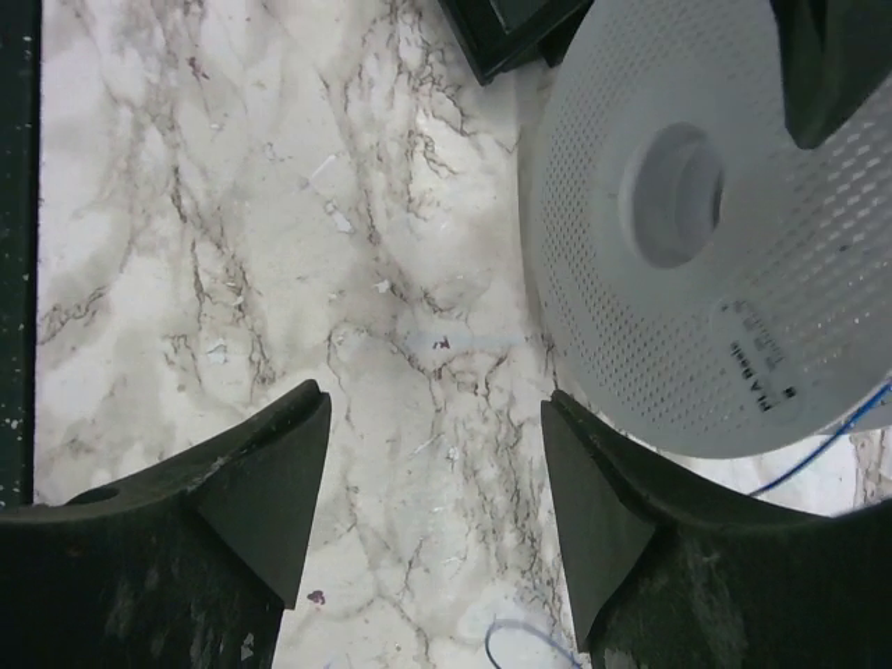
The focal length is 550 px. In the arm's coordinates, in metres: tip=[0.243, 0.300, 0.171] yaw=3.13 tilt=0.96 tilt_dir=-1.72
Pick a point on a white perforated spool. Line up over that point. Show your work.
White perforated spool: pixel (797, 254)
Spot straight below the gripper: (388, 396)
Error right in the image ~ 0.120 m
Error up in the image ~ 0.047 m
Image right, in the arm's axes = (cos(yaw), sin(yaw)) = (cos(3.13), sin(3.13)) = (-1.000, 0.012)
Image up, in the arm's axes = (-sin(yaw), cos(yaw)) = (-0.012, -1.000)
Move = error right * image right + error up * image up = 0.120 * (-1.000, 0.012) + 0.047 * (-0.012, -1.000) = (-0.121, -0.046) m
New position = tip + move = (0.243, 0.300) + (-0.121, -0.046) = (0.122, 0.254) m
Length of the move = sqrt((-0.121)**2 + (-0.046)**2) = 0.129 m
Lined up before moving (within 0.02 m)? 0.129 >= 0.02, so no
